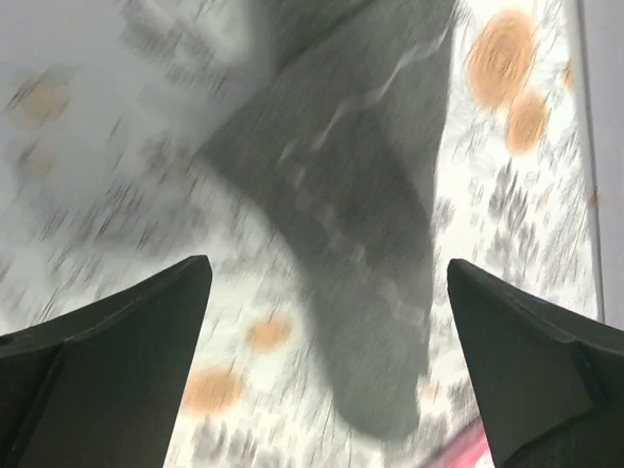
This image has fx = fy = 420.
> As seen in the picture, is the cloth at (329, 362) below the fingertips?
yes
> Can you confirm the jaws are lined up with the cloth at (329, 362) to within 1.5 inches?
no
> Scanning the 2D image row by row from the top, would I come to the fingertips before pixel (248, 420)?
yes
